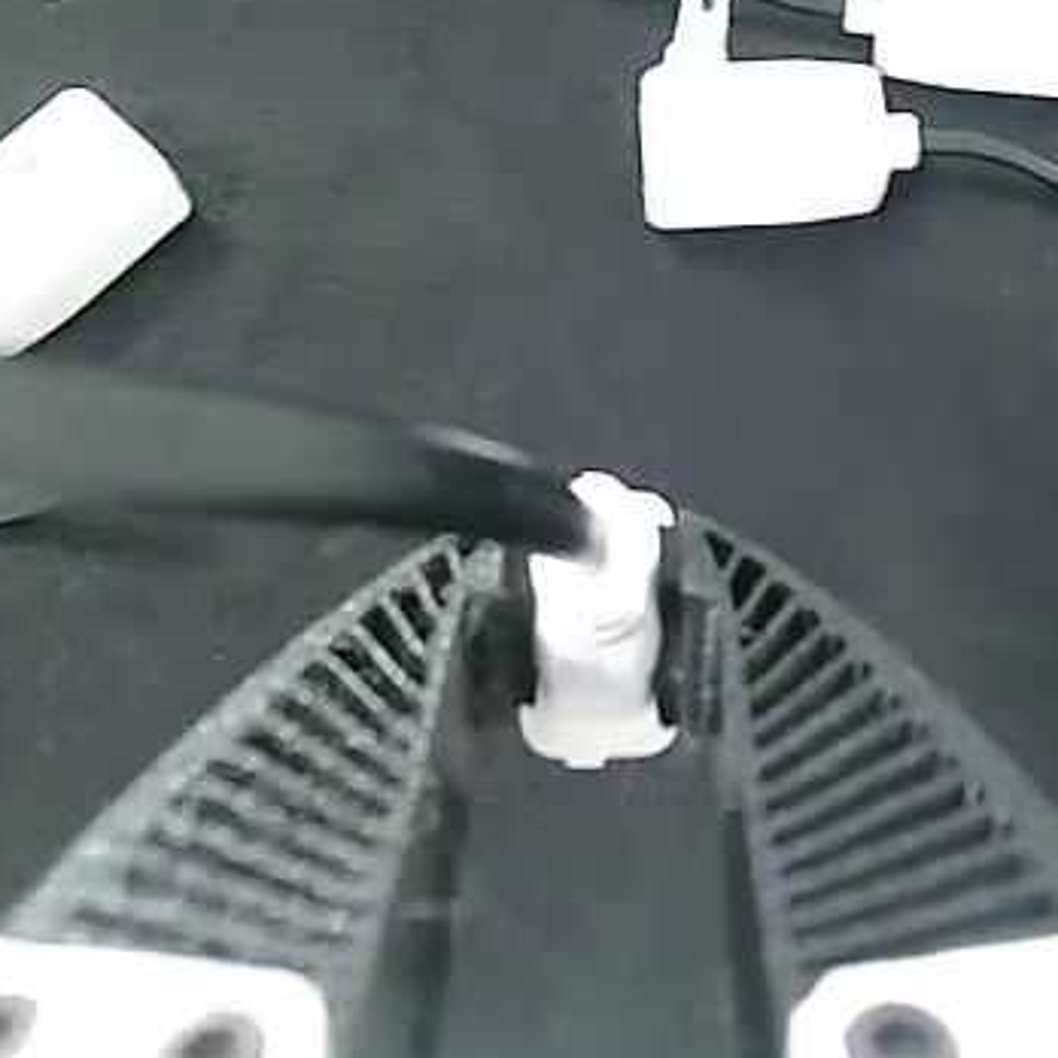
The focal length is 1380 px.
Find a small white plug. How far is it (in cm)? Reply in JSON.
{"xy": [749, 141], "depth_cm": 26.9}
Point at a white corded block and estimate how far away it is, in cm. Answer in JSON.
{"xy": [968, 10], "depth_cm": 28.6}
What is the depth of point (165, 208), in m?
0.268
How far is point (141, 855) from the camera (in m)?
0.087
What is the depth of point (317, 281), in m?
0.273
